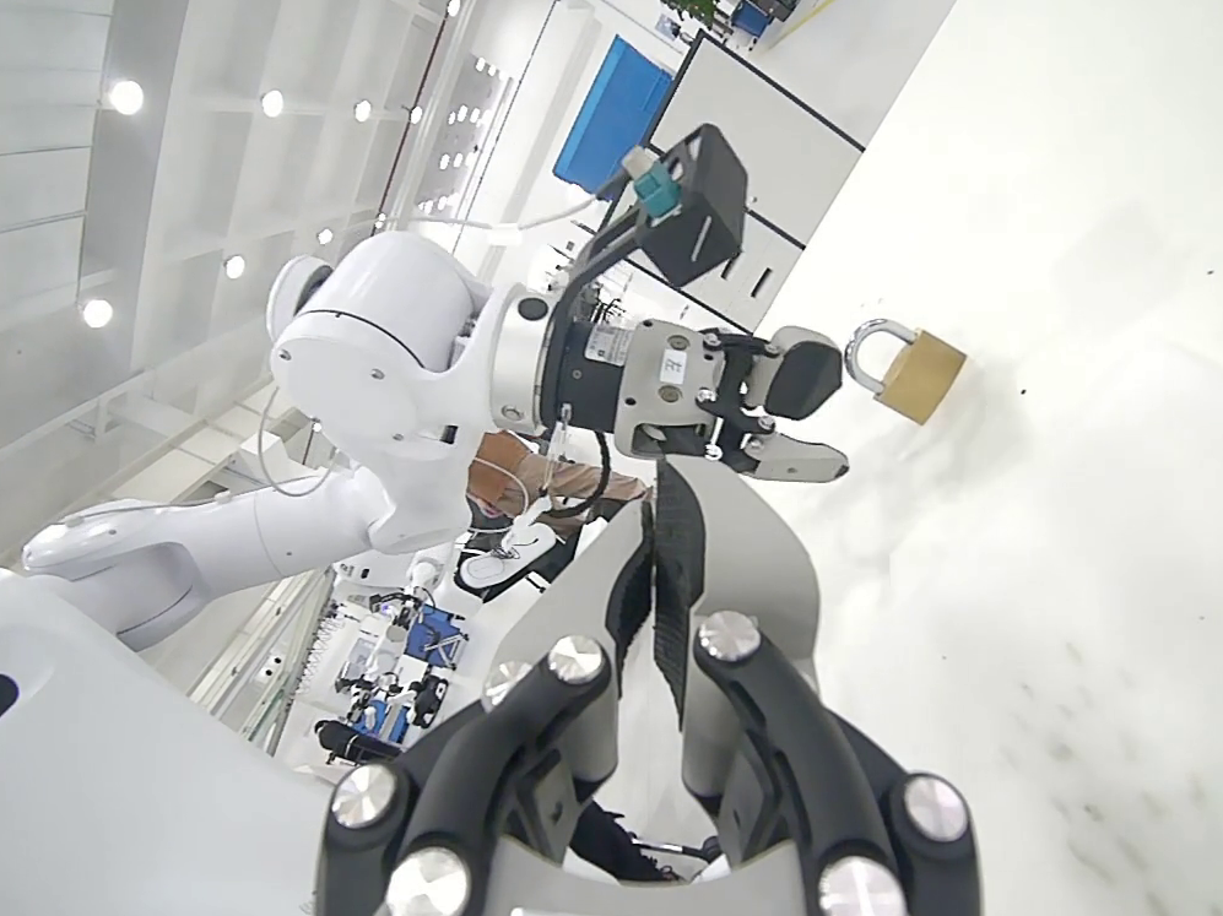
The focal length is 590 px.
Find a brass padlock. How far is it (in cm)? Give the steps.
Position in the image: (923, 372)
Endpoints: (879, 402), (918, 331)
Size in the image = √((918 - 879)² + (402 - 331)²) = 81 px
Actual size ≈ 4.2 cm
Distance from the camera = focal length × actual size / size in the image = 590 × 4.2 / 81 = 30.6 cm
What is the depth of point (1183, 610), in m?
0.163
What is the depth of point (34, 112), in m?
2.610
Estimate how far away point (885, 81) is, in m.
2.615
